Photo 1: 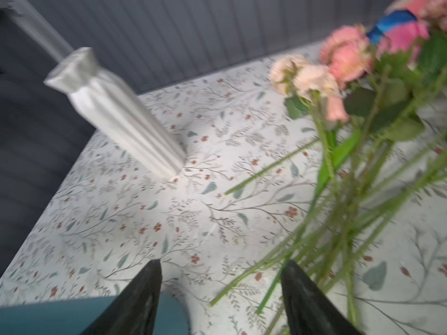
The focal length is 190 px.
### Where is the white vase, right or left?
left

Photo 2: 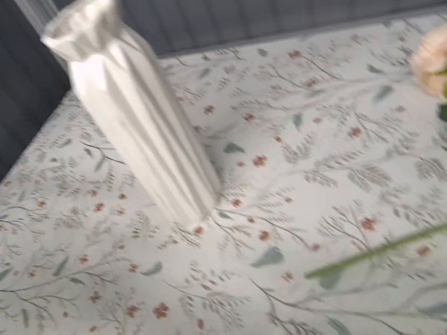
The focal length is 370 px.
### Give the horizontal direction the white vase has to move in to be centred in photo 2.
right

